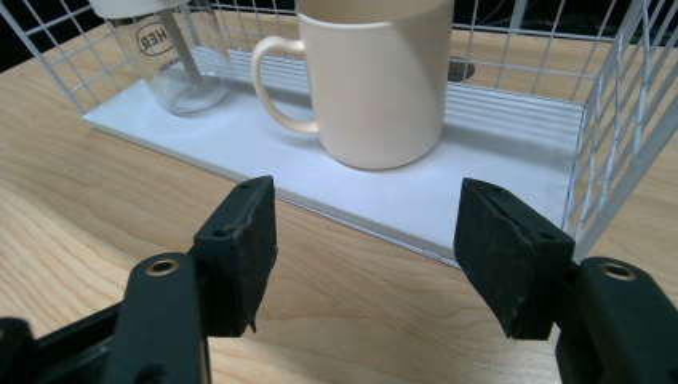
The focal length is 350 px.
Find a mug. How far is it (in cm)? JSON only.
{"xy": [373, 45], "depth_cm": 16.1}
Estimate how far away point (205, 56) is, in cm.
26.4
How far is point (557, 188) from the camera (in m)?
0.194
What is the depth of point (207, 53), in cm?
26.4
